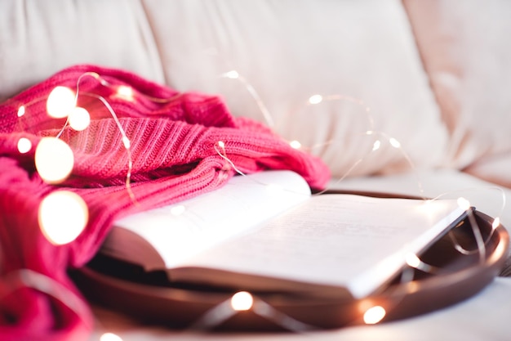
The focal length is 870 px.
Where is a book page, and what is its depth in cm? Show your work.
Position in the image: (335, 241)
Edge pixels: (184, 266), (463, 212)
Size in pixels = √((463 - 184)² + (266 - 212)²) = 284 px
Actual size ≈ 22.8 cm
Distance = focal length · actual size / size in pixels = 870 · 22.8 / 284 = 69.8 cm
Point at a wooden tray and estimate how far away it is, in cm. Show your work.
Position in the image: (299, 308)
Edge pixels: (91, 298), (499, 269)
Size in pixels = √((499 - 91)² + (298 - 269)²) = 409 px
Actual size ≈ 30.0 cm
Distance = focal length · actual size / size in pixels = 870 · 30.0 / 409 = 63.8 cm
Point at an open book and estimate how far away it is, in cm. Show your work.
Position in the image: (282, 237)
Edge pixels: (105, 240), (463, 215)
Size in pixels = √((463 - 105)² + (240 - 215)²) = 359 px
Actual size ≈ 28.8 cm
Distance = focal length · actual size / size in pixels = 870 · 28.8 / 359 = 69.8 cm
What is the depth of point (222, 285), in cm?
65.3
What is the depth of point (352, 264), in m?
0.644
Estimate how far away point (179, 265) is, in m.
0.667
